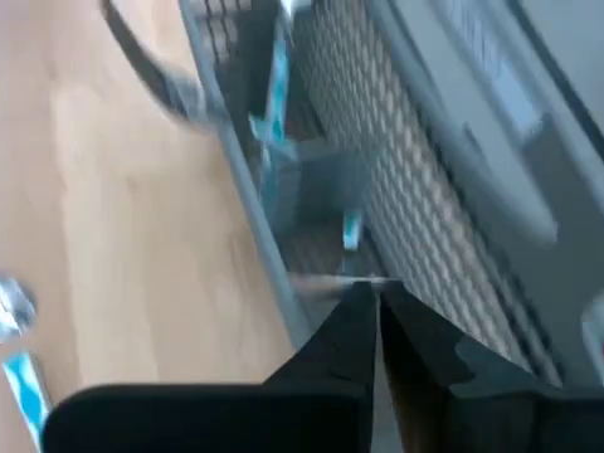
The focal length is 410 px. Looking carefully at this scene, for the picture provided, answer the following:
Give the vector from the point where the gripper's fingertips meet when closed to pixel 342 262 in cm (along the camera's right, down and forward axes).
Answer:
(1.2, 0.8, 19.8)

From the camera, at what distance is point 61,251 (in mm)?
306

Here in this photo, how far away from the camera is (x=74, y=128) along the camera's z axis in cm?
34.5

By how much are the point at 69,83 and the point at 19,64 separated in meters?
0.047

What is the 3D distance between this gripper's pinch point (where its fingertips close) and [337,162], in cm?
13.7

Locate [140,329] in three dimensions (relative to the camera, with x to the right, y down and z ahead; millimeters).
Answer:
(-110, 70, 288)

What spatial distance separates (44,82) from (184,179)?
152 millimetres

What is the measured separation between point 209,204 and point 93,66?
0.171 metres

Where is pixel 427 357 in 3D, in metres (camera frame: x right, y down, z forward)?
(0.021, 0.021, 0.065)

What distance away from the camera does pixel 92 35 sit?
15.09 inches

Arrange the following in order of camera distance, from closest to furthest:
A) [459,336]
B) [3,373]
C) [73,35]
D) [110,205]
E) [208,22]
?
1. [459,336]
2. [208,22]
3. [3,373]
4. [110,205]
5. [73,35]

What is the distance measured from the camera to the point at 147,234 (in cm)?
31.4

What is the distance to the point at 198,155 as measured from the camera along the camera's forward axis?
343 mm

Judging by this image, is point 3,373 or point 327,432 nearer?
point 327,432

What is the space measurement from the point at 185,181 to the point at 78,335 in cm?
13.2

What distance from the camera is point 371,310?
86 millimetres

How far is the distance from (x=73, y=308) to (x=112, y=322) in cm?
2.8

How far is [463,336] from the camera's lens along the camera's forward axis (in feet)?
0.235

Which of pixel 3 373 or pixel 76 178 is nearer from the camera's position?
pixel 3 373

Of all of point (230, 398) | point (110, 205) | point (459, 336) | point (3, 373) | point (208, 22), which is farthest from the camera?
point (110, 205)

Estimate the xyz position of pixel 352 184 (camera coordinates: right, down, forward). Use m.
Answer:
(0.034, -0.027, 0.264)

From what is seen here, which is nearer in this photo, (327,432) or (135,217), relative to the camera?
(327,432)

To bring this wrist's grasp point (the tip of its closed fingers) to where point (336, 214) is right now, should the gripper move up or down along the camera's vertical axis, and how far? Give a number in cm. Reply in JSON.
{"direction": "up", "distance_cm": 2.8}

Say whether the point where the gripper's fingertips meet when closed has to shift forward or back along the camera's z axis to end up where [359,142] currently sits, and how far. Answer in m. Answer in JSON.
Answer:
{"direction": "forward", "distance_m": 0.117}

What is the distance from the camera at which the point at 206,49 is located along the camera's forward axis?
0.730 feet

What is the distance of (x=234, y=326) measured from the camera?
29.3 cm

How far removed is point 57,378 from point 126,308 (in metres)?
0.057
